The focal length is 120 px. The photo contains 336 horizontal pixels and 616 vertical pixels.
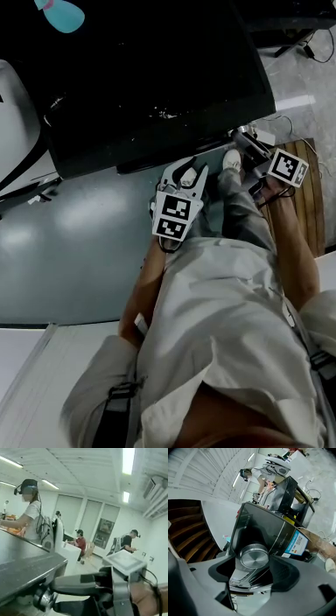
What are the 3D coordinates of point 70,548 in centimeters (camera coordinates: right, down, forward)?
(-32.9, 43.7, 305.9)

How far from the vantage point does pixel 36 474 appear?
4.489m

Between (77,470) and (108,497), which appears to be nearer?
(77,470)

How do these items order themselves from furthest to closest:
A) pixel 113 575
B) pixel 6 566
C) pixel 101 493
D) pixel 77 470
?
pixel 101 493 → pixel 77 470 → pixel 113 575 → pixel 6 566

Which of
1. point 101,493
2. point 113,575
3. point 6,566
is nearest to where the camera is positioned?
point 6,566

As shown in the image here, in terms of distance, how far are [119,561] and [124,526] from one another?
5933mm

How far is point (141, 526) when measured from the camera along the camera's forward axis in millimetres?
5776

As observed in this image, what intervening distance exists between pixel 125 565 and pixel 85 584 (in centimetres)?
8.4

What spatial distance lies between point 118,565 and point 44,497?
604.3cm

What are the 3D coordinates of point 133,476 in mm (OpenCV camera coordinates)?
(1369, -1491, 3248)

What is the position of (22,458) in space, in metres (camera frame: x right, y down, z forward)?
(-1.746, -2.501, 3.279)

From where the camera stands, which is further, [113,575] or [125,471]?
[125,471]

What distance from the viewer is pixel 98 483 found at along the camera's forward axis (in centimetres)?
449.3

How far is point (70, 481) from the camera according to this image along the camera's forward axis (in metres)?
4.916

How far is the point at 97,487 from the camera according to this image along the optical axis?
486.8cm

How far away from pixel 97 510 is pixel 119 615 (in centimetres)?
606.4

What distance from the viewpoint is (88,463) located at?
3.308 meters

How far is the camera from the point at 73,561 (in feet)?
10.394

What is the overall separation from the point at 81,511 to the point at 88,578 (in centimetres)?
575.7

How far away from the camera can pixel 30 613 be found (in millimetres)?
164

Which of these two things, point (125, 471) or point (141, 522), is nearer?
point (125, 471)

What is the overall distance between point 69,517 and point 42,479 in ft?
6.999

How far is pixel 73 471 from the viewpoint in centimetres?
408.7
